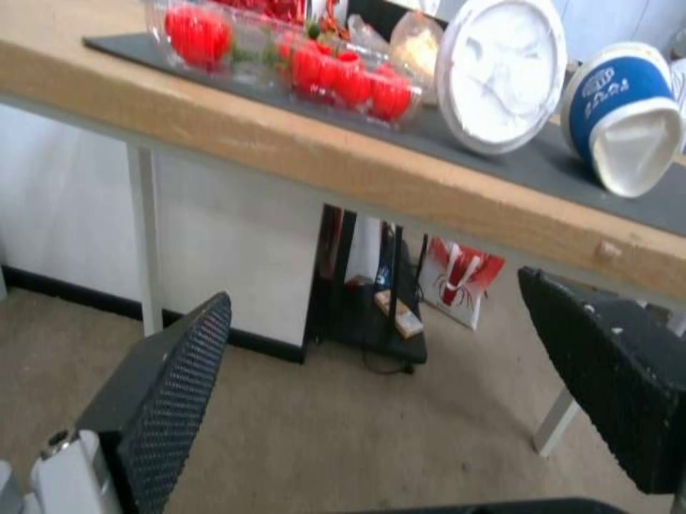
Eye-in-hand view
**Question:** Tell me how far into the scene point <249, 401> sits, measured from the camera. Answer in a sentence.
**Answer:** I'd say 95cm.

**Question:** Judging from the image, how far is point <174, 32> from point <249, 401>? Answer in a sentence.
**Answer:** I'd say 86cm.

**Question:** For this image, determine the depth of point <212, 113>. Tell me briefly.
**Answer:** Around 19cm.

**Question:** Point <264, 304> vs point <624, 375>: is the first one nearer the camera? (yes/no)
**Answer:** No

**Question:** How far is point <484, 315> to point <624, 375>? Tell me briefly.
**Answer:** 160cm

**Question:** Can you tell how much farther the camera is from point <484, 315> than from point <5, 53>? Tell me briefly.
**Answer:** Roughly 138cm.

